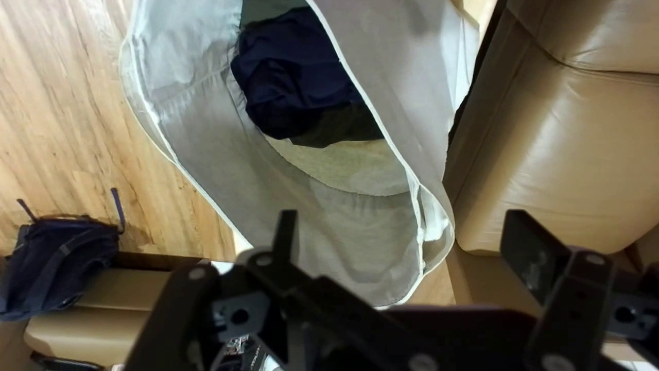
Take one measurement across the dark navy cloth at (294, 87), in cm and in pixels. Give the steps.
Real size ≈ 17.7 cm
Edge pixels: (259, 22), (314, 124)
Apparent size = √((314 - 259)² + (124 - 22)²) = 116 px
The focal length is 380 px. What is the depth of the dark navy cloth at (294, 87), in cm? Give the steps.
Distance = focal length · real size / apparent size = 380 · 17.7 / 116 = 58.0 cm
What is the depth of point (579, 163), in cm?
80.9
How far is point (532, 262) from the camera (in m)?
0.137
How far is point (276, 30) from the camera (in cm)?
52.5
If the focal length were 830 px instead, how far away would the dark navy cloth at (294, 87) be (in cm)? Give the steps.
Distance = focal length · real size / apparent size = 830 · 17.7 / 116 = 126.6 cm
